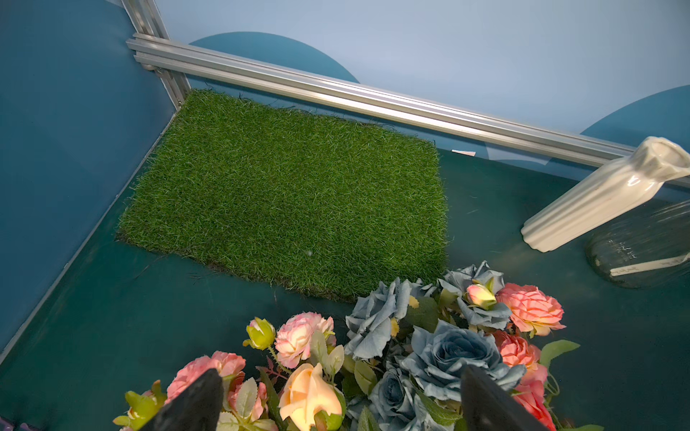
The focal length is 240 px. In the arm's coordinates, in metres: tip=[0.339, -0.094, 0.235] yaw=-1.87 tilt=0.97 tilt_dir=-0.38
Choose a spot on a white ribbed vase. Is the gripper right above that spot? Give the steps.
White ribbed vase: pixel (552, 226)
Where the gripper would land: (321, 374)
Error right in the picture: about 0.337 m
Error up in the picture: about 0.178 m
Picture right, in the arm's axes = (cos(yaw), sin(yaw)) = (cos(-1.87), sin(-1.87)) = (-0.295, -0.956)
Picture up, in the arm's axes = (-sin(yaw), cos(yaw)) = (0.956, -0.295)
Move = error right * picture right + error up * picture up = 0.337 * (-0.295, -0.956) + 0.178 * (0.956, -0.295) = (0.071, -0.375) m
Target = tip + move = (0.339, -0.094) + (0.071, -0.375) = (0.410, -0.469) m
Distance to move = sqrt(0.071^2 + (-0.375)^2) = 0.382 m
Lined up (within 0.02 m)? 0.382 >= 0.02, so no
